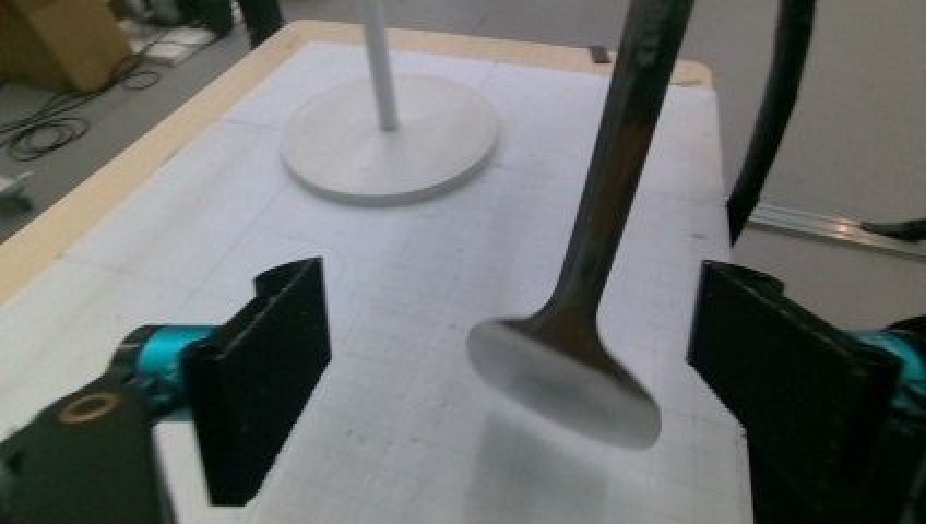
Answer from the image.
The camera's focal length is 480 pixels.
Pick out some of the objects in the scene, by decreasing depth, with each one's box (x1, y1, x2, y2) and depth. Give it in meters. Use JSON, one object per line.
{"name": "cardboard box", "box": [0, 0, 131, 92], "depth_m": 1.684}
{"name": "black cable", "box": [0, 31, 212, 162], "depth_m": 1.671}
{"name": "white round stand", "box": [282, 76, 500, 205], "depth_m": 0.445}

